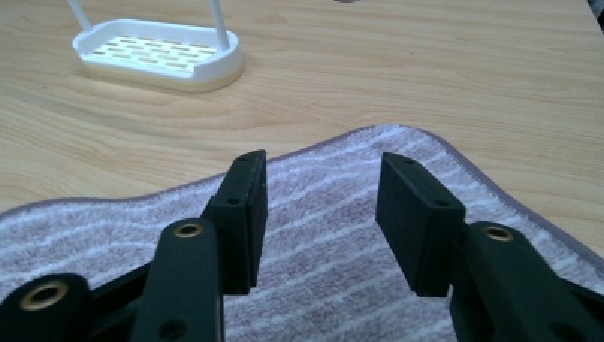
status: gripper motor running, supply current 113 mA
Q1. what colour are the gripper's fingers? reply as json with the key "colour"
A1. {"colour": "black"}

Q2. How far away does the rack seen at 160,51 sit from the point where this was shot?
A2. 29.5 cm

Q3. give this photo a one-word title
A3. gripper

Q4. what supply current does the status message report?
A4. the supply current is reported as 113 mA.

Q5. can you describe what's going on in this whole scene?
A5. a black two-fingered gripper is open over a striped, fuzzy cloth spread on a light wood-grain surface. behind it, near the upper left, sits a white slotted tray with thin white uprights. nothing is held between the fingers.

